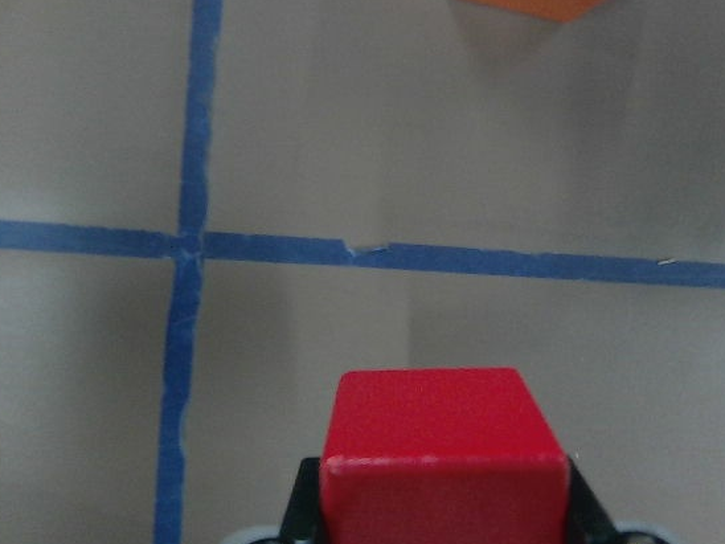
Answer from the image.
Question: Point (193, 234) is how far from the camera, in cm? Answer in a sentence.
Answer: The camera sees point (193, 234) at a depth of 22.4cm.

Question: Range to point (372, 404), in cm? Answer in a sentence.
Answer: The camera sees point (372, 404) at a depth of 14.8cm.

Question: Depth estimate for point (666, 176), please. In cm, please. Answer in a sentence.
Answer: In camera coordinates, point (666, 176) has a depth of 23.6cm.

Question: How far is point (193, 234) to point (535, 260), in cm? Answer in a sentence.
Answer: Between point (193, 234) and point (535, 260), the distance is 12.8cm.

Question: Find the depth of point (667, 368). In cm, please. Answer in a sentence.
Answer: From where the picture was taken, point (667, 368) is about 24.4cm away.

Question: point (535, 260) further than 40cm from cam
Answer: No

